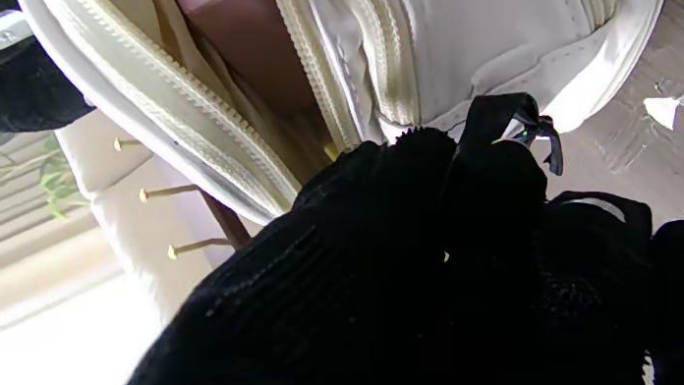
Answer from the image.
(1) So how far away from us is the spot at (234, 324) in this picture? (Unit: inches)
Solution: I'd estimate 2.6 inches.
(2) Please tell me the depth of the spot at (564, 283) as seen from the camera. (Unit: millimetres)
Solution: It's roughly 87 millimetres from the lens.
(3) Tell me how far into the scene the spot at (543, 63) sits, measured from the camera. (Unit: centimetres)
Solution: Maybe 12.9 centimetres.
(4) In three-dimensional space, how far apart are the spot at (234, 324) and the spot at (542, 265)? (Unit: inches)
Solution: The distance is about 2.1 inches.
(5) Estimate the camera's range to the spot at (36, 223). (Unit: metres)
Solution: Somewhere near 0.673 metres.
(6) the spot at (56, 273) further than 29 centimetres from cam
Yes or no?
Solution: Yes.
